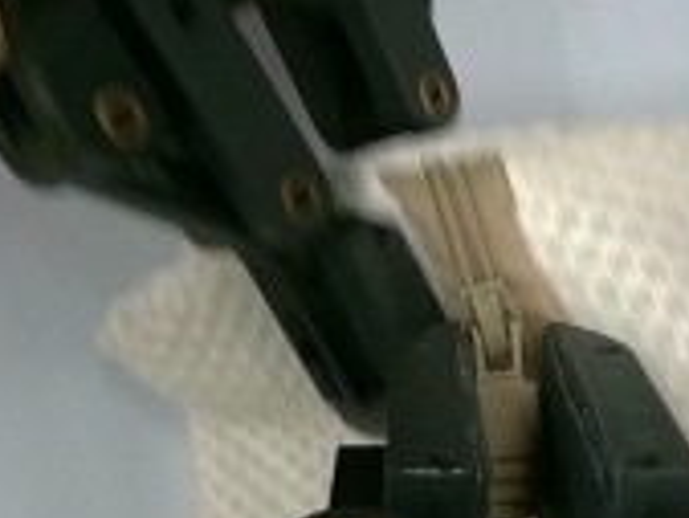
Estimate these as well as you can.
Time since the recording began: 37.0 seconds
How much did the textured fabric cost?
Can't tell from the photo.
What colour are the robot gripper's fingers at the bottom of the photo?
The gripper's fingers are black.
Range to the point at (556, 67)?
18.2 centimetres
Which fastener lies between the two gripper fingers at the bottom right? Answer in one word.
Zipper
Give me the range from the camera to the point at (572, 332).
9.3 centimetres
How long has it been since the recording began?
37.0 seconds
